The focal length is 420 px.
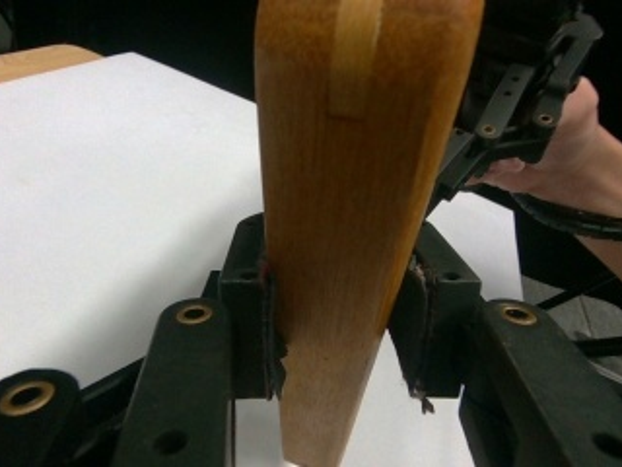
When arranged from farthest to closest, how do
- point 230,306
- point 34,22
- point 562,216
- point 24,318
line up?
point 34,22
point 562,216
point 24,318
point 230,306

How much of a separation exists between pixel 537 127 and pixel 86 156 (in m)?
0.309

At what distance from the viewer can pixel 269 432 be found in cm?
20.1

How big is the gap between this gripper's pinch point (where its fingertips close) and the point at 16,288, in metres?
0.196

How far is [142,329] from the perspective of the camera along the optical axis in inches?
8.78

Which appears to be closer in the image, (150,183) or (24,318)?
(24,318)

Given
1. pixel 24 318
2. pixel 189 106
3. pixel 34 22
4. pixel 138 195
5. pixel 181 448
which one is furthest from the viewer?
pixel 34 22

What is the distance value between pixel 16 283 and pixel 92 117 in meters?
0.204

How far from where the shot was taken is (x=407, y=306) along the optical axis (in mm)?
83

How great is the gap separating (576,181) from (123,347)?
0.278 meters

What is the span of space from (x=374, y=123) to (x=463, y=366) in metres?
0.047

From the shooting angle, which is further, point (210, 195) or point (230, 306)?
point (210, 195)

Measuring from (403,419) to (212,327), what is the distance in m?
0.192

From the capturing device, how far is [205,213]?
0.316m

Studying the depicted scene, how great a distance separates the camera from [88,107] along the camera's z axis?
383 mm

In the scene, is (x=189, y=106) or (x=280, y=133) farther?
(x=189, y=106)

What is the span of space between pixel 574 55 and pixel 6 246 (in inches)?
12.06

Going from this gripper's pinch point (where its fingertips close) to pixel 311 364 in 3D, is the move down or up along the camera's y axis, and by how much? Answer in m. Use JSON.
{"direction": "down", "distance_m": 0.027}

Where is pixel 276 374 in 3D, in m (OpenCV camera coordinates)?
(-0.007, 0.028, 0.084)

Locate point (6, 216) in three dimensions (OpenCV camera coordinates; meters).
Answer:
(-0.190, -0.010, 0.253)

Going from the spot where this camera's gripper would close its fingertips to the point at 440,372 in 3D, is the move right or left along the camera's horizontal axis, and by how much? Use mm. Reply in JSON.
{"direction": "right", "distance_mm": 20}

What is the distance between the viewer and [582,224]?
0.865 ft

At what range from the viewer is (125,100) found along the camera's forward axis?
16.39 inches

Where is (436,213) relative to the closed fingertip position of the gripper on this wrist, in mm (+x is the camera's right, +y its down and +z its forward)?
(119, -22, 312)

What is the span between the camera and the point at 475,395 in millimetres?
73

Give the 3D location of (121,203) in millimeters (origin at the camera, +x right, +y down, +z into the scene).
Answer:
(-136, -21, 295)

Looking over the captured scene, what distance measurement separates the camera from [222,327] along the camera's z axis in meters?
0.068
